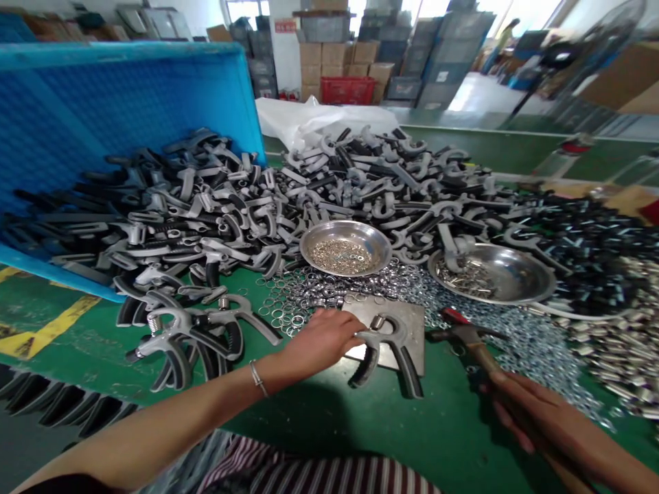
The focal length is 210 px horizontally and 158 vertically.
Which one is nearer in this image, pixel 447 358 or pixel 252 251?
pixel 447 358

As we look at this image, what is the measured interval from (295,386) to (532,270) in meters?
0.49

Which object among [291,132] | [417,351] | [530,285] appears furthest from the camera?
[291,132]

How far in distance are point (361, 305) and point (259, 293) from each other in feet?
0.68

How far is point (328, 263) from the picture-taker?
0.46 m

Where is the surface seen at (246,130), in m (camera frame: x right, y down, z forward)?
(-0.225, -0.414, 0.576)

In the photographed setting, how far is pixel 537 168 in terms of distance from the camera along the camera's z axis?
0.76 m

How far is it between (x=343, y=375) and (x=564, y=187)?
1038 mm

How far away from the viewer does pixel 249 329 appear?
365mm

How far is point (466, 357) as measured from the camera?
36.0 centimetres

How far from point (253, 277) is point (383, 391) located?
0.35 metres

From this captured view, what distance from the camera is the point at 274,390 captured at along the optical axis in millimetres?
239

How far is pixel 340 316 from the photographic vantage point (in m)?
0.33

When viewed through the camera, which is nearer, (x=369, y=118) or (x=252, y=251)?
(x=252, y=251)

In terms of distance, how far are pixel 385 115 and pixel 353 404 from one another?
3.880ft

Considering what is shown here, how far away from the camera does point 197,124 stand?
598 mm

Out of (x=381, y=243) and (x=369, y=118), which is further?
(x=369, y=118)

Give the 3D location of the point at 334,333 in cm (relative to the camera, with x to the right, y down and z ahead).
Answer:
(0.6, 16.1, 28.7)

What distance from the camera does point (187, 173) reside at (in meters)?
0.46

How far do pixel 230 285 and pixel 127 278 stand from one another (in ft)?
0.62

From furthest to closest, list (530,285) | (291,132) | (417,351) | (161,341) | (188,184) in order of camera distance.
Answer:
(291,132) → (188,184) → (530,285) → (417,351) → (161,341)

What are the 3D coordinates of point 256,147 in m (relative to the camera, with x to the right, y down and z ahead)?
(-0.211, -0.376, 0.612)

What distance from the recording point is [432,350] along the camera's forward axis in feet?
1.21
